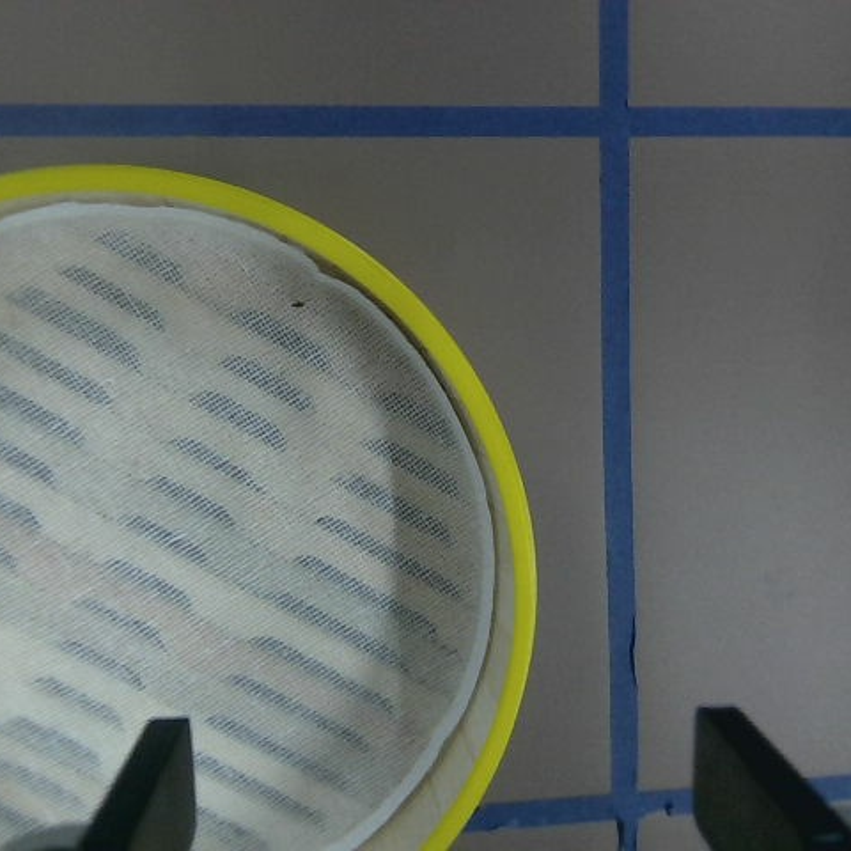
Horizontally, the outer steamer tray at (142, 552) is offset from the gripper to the left.
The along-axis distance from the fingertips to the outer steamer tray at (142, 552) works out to 8.9 centimeters.
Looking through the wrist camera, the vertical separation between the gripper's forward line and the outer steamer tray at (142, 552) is 1.3 centimeters up.
